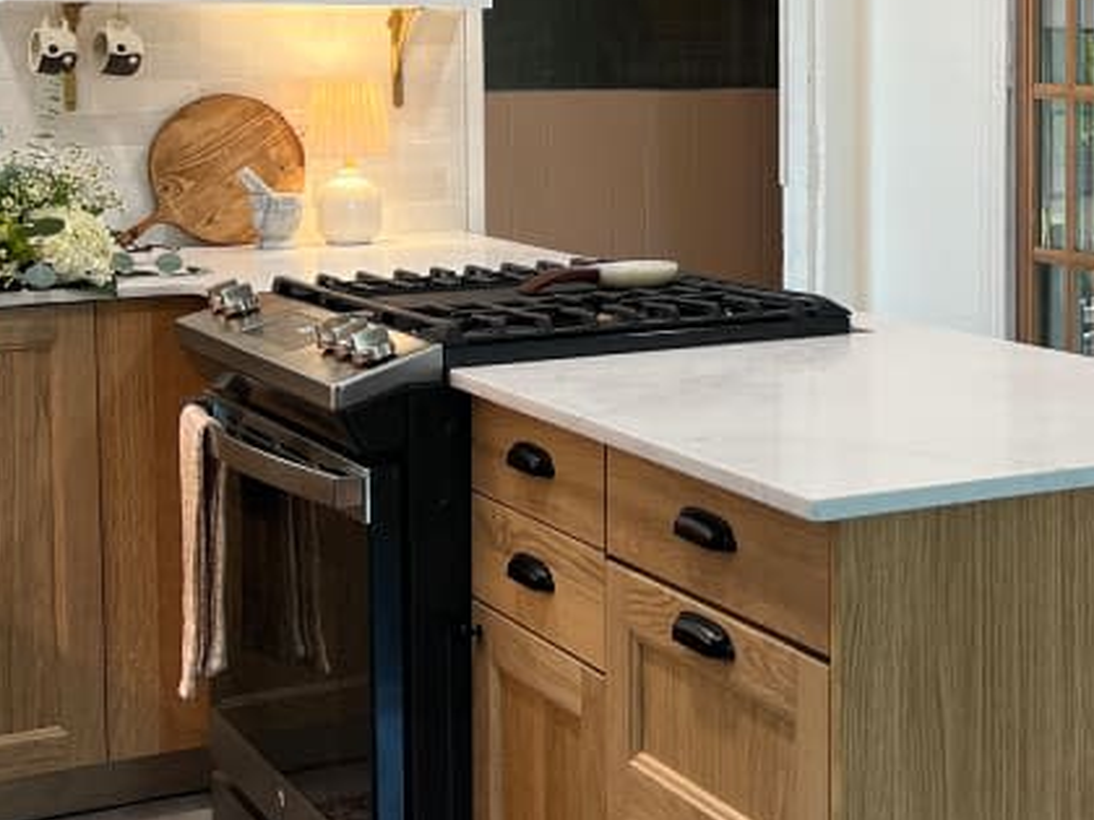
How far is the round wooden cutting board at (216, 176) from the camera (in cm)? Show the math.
Endpoints: (145, 169), (305, 169)
True size ~ 32.8 cm
Size in the image = 305 - 145 = 160 px
Focal length ~ 2100 px
Depth = focal length * true size / size in the image = 2100 * 32.8 / 160 = 430.5 cm
